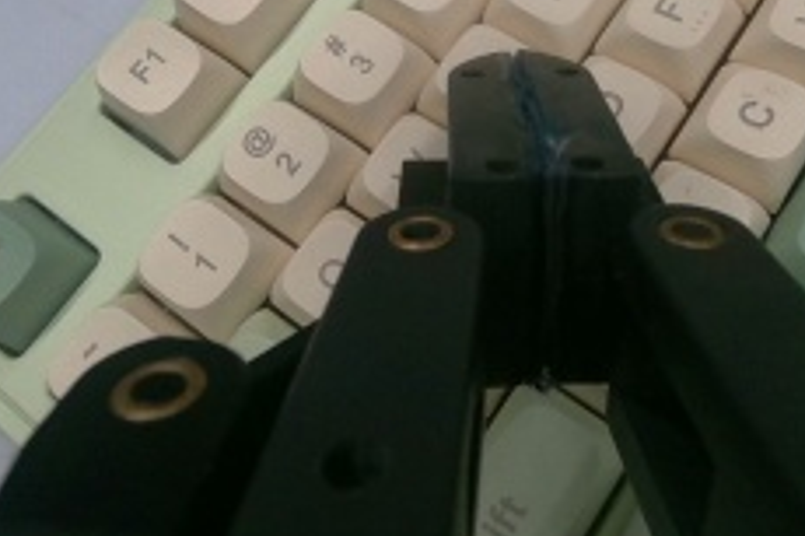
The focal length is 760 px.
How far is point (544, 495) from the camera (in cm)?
9.4
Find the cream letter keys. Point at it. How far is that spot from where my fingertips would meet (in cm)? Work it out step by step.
Where the fingertips would meet: at (507, 136), depth ≈ 10.8 cm
Cream letter keys: at (708, 12), depth ≈ 11.6 cm
Forward = object depth - fingertip depth = 11.6 - 10.8 = 0.8 cm
Right of the fingertips ≈ 3.1 cm
Down from the fingertips ≈ -1.9 cm
Straight-line distance = √(forward² + right² + down²) = √(0.8² + 3.1² + (-1.9)²) = 3.7 cm
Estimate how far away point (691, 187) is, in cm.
10.6
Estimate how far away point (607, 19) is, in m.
0.123
